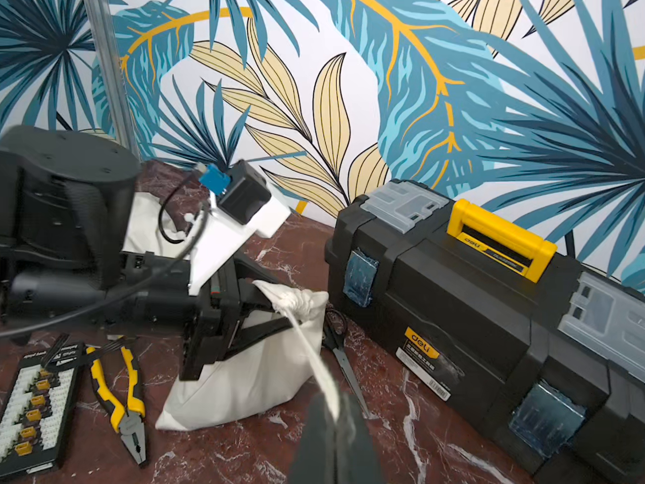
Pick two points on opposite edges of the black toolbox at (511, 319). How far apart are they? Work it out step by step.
Real span: about 24.6 cm
Opposite edges: (443, 399), (567, 256)
Apparent span = sqrt((567 - 443)^2 + (399 - 256)^2) = 189 px
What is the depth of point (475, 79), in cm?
54.8
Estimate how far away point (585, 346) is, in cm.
33.8
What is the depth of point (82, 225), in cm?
19.1
